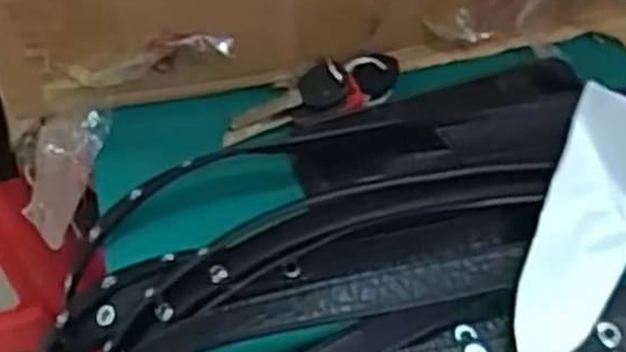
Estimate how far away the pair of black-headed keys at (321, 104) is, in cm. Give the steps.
Edges: (227, 130), (400, 72)
Real size ≈ 10.5 cm
Size in the image = √((400 - 227)² + (130 - 72)²) = 182 px
Focal length ≈ 880 px
Depth = focal length · real size / size in the image = 880 · 10.5 / 182 = 50.8 cm
